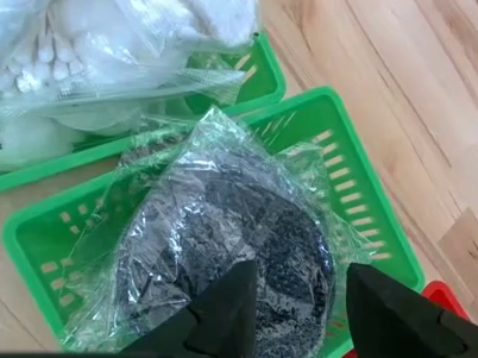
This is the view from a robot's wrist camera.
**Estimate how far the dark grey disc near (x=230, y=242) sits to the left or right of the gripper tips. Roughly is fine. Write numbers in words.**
Left by twenty-four millimetres.

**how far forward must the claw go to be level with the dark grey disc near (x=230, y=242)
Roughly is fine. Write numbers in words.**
Thirty-four millimetres.

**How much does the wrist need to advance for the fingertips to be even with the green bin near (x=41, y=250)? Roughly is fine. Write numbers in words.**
Twenty-six millimetres.

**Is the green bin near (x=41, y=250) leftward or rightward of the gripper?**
Left.

